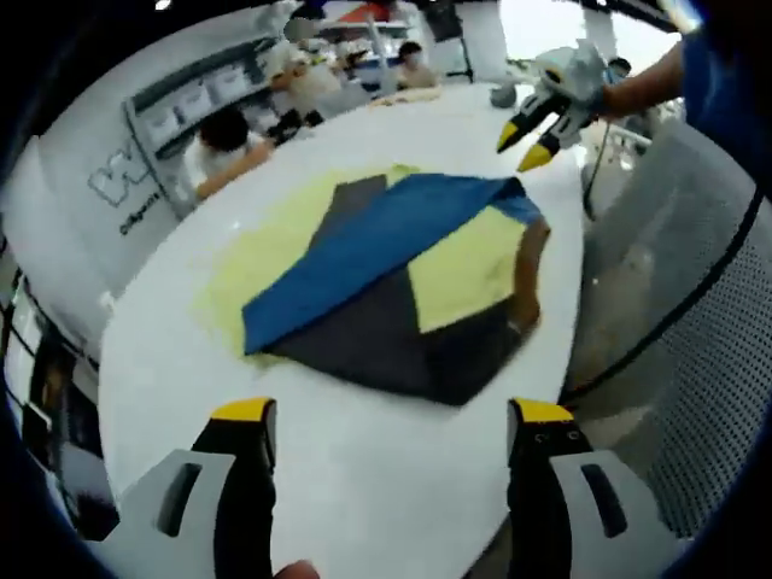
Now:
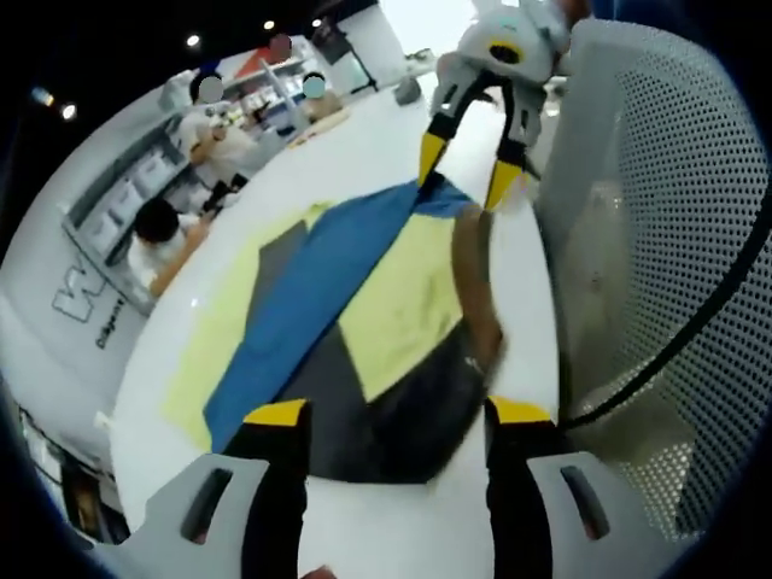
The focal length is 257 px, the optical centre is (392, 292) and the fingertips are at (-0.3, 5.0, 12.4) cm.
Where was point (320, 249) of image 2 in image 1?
[398, 204]
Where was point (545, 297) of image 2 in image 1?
[574, 301]
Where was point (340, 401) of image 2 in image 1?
[397, 325]
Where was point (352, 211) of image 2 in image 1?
[435, 184]
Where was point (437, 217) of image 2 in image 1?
[511, 217]
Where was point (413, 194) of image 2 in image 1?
[493, 190]
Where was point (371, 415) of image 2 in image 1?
[425, 342]
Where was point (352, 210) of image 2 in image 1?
[435, 183]
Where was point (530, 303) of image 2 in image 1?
[563, 301]
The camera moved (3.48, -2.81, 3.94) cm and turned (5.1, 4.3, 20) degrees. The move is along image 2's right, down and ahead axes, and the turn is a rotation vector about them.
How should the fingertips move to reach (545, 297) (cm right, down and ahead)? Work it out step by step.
Match in image 1: (574, 301)
Lens distortion: too large to triangulate
Depth by eye ≈ 14.4 cm
Right of the camera ≈ 9.9 cm
Down from the camera ≈ 0.3 cm
Offset = (right, down, depth) − fingertips = (9.9, 0.3, 14.4) − (-0.3, 5.0, 12.4) = (10.2, -4.7, 2.0) cm
Would closing now pinch that exact spot? no
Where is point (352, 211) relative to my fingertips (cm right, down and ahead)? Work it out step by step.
Match in image 1: (435, 184)
Lens distortion: too large to triangulate
Depth by eye ≈ 29.8 cm
Right of the camera ≈ -4.8 cm
Down from the camera ≈ -9.7 cm
Offset = (right, down, depth) − fingertips = (-4.8, -9.7, 29.8) − (-0.3, 5.0, 12.4) = (-4.5, -14.7, 17.4) cm
Would closing now pinch that exact spot? no
